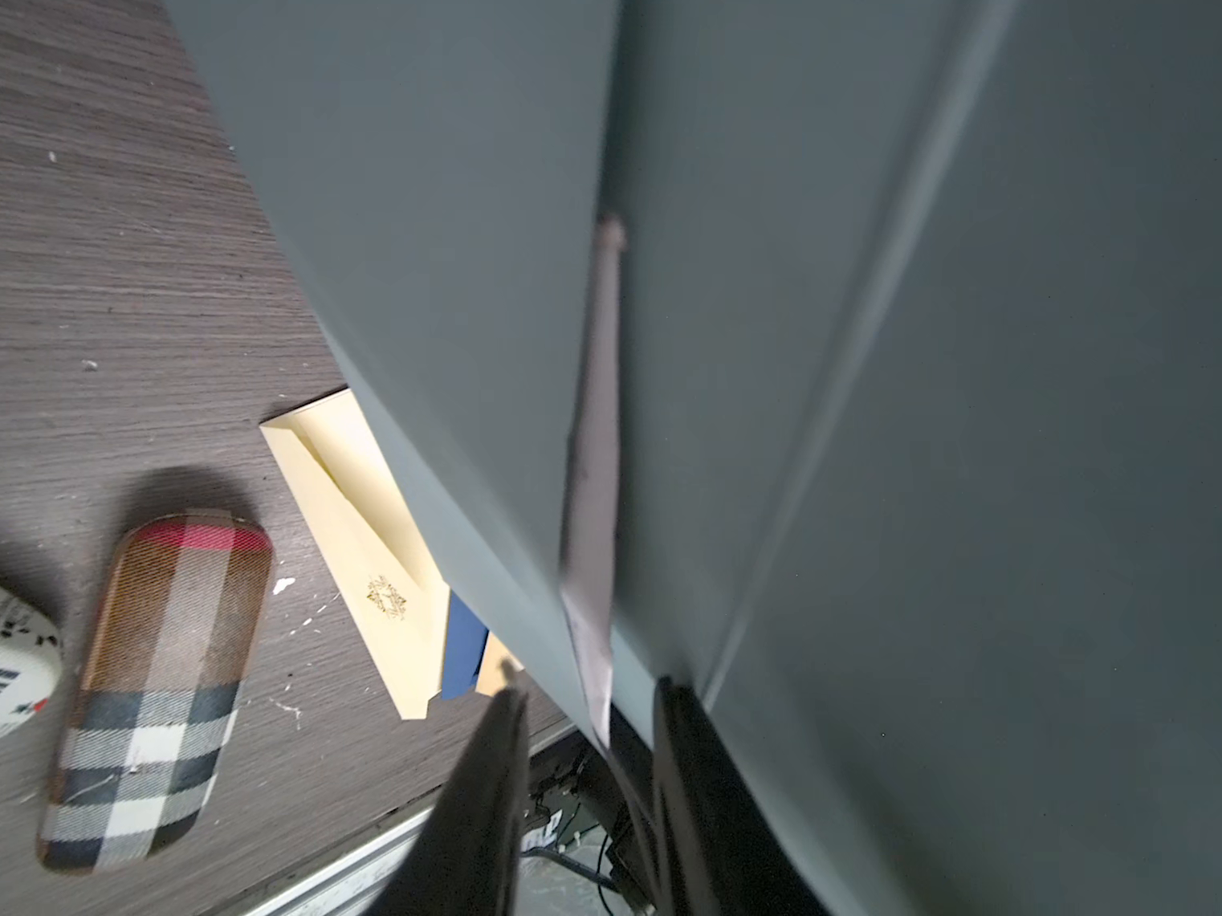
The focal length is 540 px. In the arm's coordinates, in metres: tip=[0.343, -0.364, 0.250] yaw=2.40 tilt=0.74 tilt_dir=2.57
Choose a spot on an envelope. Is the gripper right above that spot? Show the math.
Envelope: at (322, 442)
Spot straight below the gripper: (265, 397)
Error right in the image ≈ 0.021 m
Error up in the image ≈ -0.026 m
Image right, in the arm's axes = (cos(yaw), sin(yaw)) = (cos(2.40), sin(2.40)) = (-0.737, 0.675)
Image up, in the arm's axes = (-sin(yaw), cos(yaw)) = (-0.675, -0.737)
Move = error right × image right + error up × image up = 0.021 × (-0.737, 0.675) + (-0.026) × (-0.675, -0.737) = (0.002, 0.033) m
New position = tip + move = (0.343, -0.364) + (0.002, 0.033) = (0.345, -0.331) m
Distance to move = √(0.002² + 0.033²) = 0.033 m
Lined up (within 0.02 m)? 0.033 ≥ 0.02, so no
